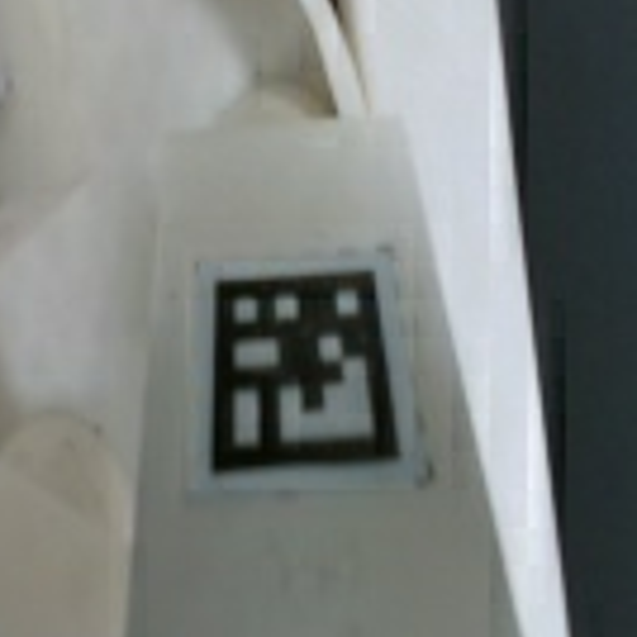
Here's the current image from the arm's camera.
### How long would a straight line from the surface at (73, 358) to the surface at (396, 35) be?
approx. 7.3 centimeters

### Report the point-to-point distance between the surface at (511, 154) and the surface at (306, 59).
approx. 3.5 centimeters

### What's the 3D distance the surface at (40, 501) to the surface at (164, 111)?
approx. 4.5 centimeters

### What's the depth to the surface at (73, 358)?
approx. 14.6 centimeters

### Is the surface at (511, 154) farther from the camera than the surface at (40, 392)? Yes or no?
no

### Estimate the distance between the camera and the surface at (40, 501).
approx. 12.7 centimeters

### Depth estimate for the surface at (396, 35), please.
approx. 11.6 centimeters

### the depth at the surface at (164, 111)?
approx. 13.8 centimeters

